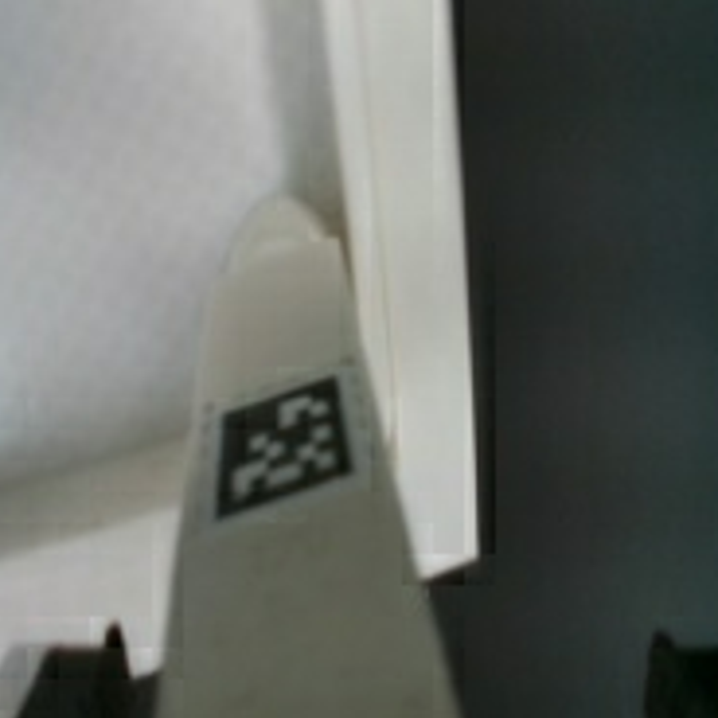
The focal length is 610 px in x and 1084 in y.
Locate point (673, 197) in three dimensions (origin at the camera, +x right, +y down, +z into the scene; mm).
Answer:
(96, -28, 191)

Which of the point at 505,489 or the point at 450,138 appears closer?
the point at 450,138

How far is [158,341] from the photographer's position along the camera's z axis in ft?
0.578

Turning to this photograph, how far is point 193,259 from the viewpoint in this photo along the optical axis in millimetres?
173

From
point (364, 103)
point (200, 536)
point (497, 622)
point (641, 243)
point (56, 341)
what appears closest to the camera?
point (200, 536)

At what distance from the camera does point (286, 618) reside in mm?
76

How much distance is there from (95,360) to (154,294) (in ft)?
0.066

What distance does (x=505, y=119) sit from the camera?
0.178 m

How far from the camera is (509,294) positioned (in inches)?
7.48

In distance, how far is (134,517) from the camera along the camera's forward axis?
6.38 inches

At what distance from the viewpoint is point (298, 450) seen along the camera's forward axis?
97mm

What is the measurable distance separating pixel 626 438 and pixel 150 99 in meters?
0.160

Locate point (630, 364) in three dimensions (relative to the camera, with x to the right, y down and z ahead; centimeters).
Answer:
(8.7, 0.1, 20.1)

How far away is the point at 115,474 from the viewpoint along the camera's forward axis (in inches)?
6.87

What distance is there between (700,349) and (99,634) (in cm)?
19.0

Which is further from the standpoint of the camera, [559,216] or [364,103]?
[559,216]

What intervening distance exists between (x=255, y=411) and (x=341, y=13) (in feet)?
0.210

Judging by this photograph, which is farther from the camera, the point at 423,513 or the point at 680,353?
the point at 680,353

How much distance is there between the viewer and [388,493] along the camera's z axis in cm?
8.8

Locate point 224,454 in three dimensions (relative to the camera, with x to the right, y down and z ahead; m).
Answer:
(-0.022, 0.009, 0.098)

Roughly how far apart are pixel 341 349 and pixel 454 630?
0.118 meters

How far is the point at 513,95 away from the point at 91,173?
0.117 metres

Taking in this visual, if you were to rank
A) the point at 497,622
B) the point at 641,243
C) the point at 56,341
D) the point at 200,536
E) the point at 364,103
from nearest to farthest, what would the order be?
the point at 200,536 → the point at 364,103 → the point at 56,341 → the point at 641,243 → the point at 497,622
